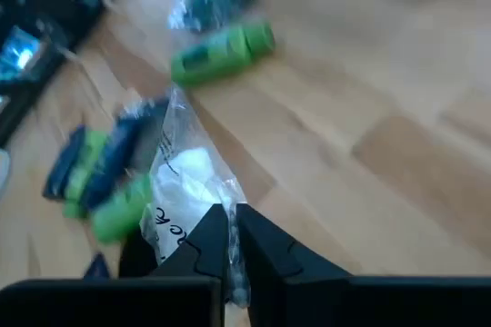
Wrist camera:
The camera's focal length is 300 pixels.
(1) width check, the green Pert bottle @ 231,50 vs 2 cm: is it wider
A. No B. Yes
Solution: B
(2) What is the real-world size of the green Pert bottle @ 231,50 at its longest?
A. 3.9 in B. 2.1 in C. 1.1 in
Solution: A
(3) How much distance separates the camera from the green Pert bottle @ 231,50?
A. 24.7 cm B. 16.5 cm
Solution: A
